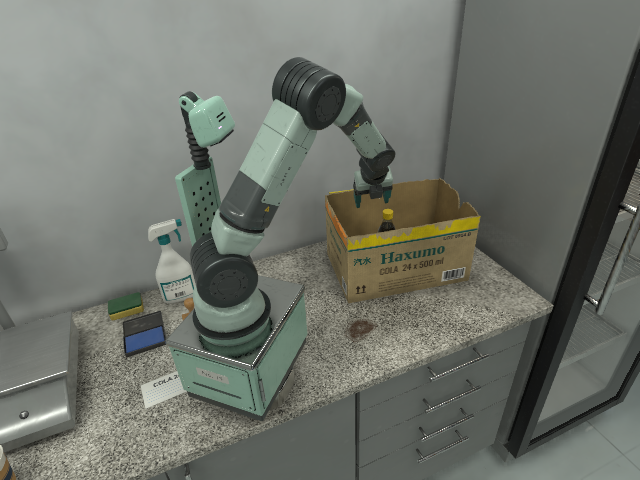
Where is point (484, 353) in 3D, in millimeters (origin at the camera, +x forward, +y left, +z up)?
(1321, -499, -344)

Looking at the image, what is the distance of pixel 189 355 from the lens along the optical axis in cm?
88.9

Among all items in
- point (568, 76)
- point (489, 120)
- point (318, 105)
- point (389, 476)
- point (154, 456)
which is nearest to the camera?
point (318, 105)

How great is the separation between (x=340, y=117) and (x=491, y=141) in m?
0.760

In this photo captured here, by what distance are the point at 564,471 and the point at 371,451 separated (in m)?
0.966

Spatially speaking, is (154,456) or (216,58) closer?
(154,456)

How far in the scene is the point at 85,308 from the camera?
4.438ft

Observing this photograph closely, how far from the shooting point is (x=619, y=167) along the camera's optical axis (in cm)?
101.6

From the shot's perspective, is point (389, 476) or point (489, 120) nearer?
point (489, 120)

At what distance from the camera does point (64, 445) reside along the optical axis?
97.0cm

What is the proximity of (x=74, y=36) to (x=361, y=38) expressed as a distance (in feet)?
2.464

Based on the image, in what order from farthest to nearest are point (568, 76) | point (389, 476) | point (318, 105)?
point (389, 476), point (568, 76), point (318, 105)

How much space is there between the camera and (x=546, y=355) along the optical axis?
1391mm

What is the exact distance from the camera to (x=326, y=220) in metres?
1.441

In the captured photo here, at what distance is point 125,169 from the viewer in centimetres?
119.4

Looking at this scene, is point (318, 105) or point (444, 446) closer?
point (318, 105)

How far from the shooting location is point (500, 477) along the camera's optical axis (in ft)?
5.726

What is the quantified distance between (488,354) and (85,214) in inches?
47.47

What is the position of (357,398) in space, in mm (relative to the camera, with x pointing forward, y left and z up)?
(1186, -102, -432)

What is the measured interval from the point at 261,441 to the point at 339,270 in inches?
20.95

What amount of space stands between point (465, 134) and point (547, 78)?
1.185 feet

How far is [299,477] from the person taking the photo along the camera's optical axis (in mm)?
1246

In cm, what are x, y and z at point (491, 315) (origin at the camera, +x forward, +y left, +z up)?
(124.5, -49.0, -21.6)
